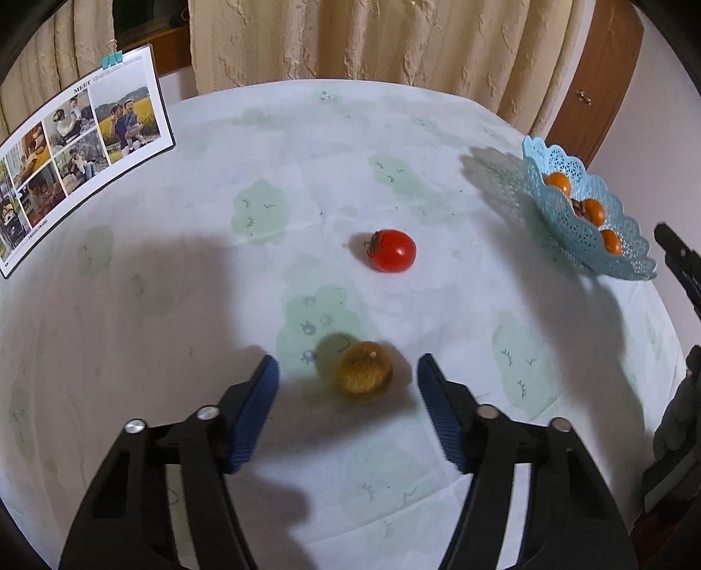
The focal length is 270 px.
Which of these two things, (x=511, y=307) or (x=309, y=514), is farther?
(x=511, y=307)

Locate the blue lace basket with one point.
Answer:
(582,244)

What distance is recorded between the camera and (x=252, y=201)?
186mm

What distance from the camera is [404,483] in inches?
3.88

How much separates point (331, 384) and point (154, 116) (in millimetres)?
323

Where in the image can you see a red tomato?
(393, 250)

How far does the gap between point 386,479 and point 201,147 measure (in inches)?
12.77

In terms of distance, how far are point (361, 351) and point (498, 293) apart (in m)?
0.110

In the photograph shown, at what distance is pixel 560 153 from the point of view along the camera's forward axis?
24.1 centimetres

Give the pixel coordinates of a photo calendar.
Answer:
(74, 145)

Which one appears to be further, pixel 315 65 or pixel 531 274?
pixel 315 65

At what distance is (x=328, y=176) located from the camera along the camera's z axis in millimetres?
210

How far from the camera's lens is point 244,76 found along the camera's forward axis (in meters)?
0.427

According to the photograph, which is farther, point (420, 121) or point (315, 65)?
point (315, 65)

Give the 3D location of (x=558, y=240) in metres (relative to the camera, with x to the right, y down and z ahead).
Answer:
(0.205, -0.048, 0.201)

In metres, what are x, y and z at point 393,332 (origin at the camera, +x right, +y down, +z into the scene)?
(0.024, 0.023, 0.141)

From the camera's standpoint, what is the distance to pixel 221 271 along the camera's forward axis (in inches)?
5.91

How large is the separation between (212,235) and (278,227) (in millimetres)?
47

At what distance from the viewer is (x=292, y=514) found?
0.281ft

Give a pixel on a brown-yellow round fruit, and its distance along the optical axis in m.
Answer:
(364, 367), 0.108 m

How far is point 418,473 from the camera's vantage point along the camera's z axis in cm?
10.2
